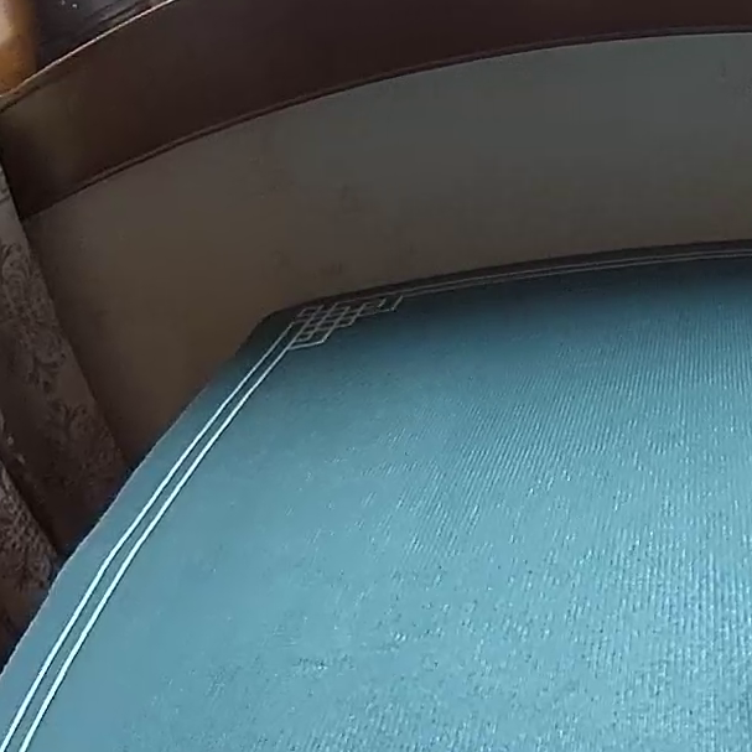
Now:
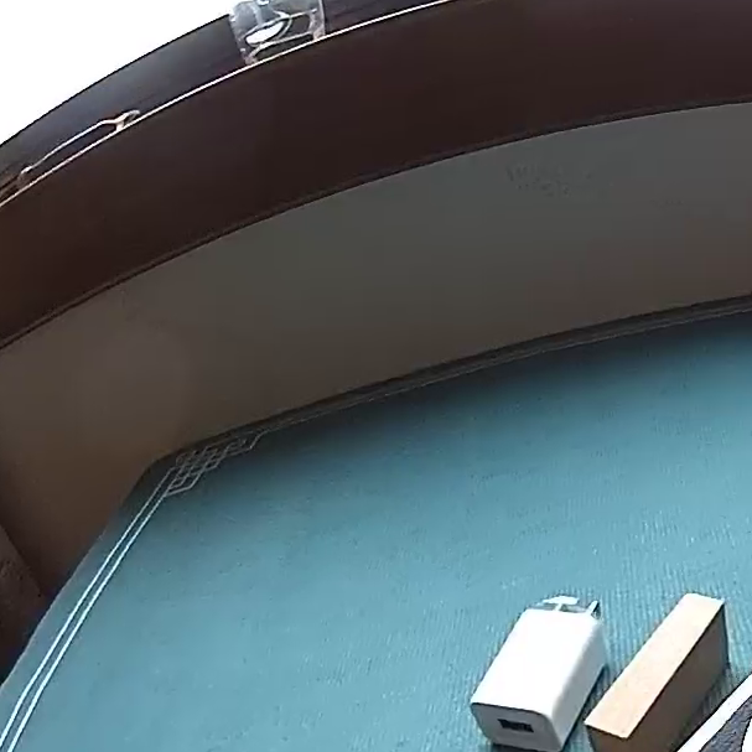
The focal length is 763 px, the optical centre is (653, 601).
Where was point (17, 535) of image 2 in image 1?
[94, 383]
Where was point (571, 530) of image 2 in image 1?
out of view
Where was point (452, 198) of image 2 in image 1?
[657, 80]
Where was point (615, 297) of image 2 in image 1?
out of view
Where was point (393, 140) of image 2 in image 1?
[602, 8]
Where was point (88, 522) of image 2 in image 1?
[179, 375]
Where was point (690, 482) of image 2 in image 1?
out of view
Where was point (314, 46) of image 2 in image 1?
out of view
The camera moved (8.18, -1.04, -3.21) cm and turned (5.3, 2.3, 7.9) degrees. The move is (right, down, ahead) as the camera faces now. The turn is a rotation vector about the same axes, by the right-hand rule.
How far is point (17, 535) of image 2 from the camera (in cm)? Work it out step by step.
Same point in image 1: (94, 383)
Lens distortion: too large to triangulate
Depth by eye: about 54.6 cm
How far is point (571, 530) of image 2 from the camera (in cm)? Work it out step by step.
Same point in image 1: out of view, so can't triangulate
Depth by eye: about 32.9 cm
